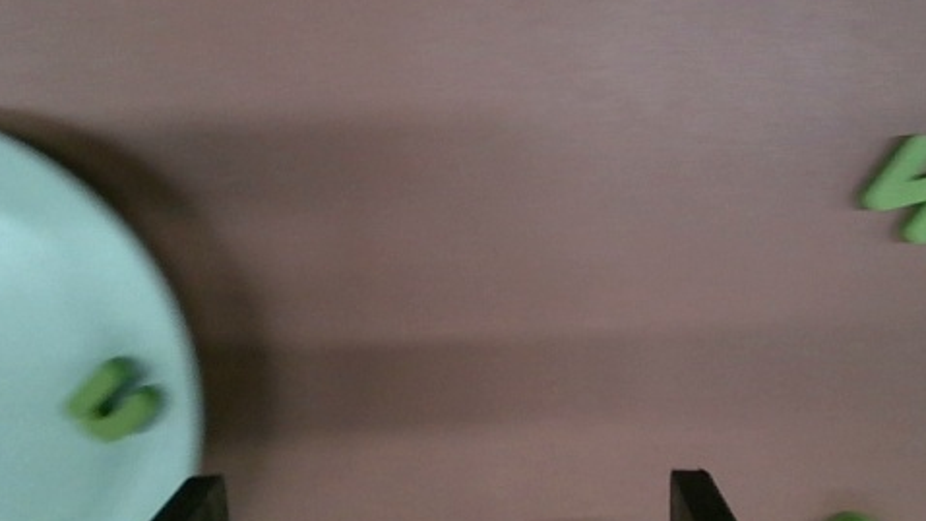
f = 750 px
Is the pixel column number of the green zigzag letter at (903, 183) lower than that of the image's centre column?
Answer:
no
If the wrist turned the camera toward the green zigzag letter, would it be turning left or right?
Answer:
right
